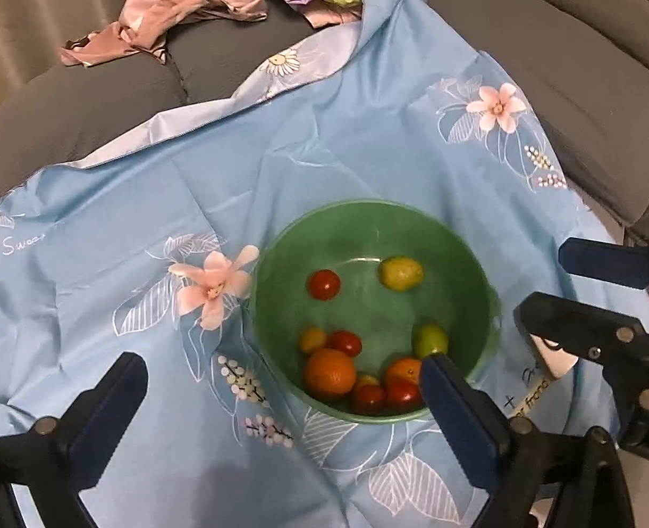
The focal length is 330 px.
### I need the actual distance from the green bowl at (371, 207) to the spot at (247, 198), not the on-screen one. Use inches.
7.0 inches.

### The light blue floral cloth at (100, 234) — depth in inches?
15.2 inches.

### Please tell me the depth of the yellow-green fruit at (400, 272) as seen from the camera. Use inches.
12.9 inches.

